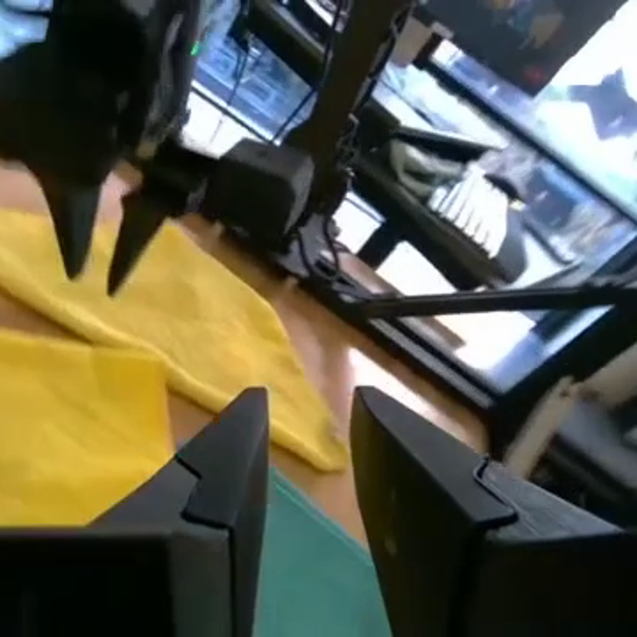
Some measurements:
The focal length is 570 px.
the yellow towel at pixel (186, 312) approach depth from the jaw tips (millimetres): 411
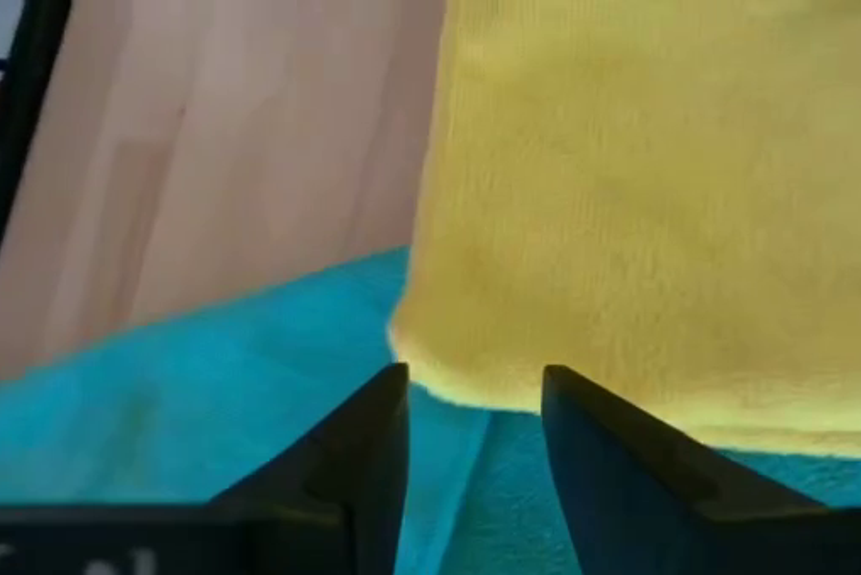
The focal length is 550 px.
the yellow towel at pixel (694, 238) approach depth from the jaw tips (millimetres): 60
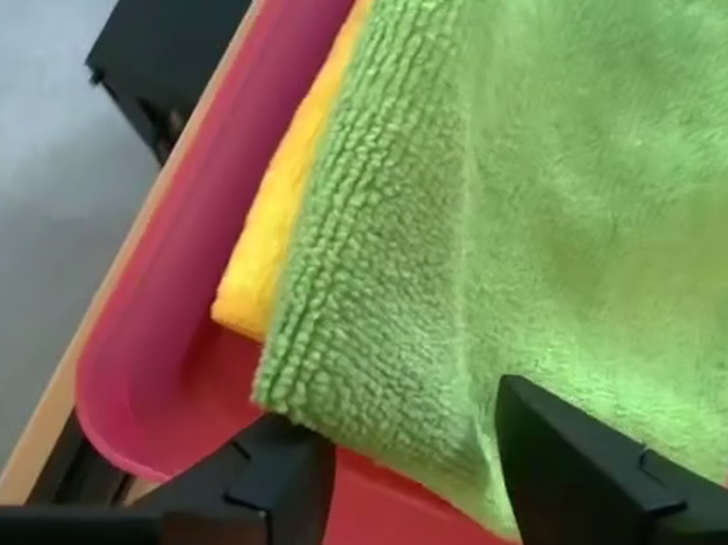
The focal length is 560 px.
the bright green towel at pixel (598, 152) approach depth from the jaw tips (millimetres): 38
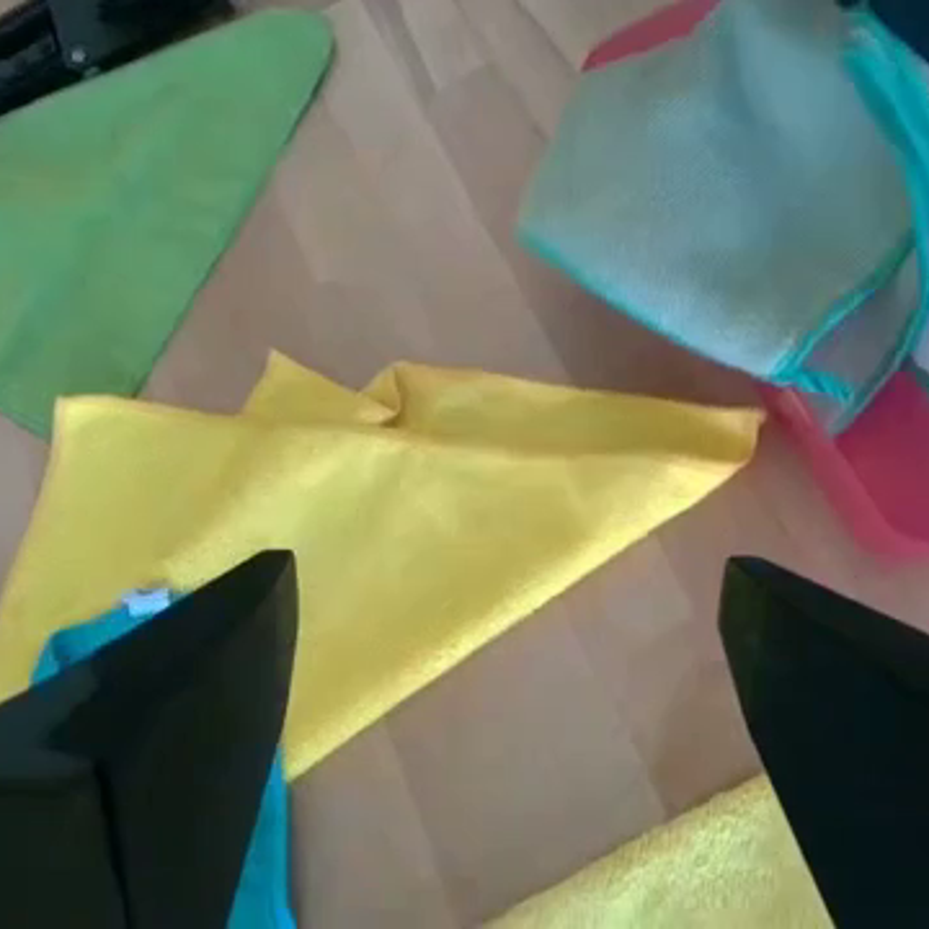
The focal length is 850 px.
the teal towel at pixel (267, 873) approach depth from the jaw tips (millimetres): 169
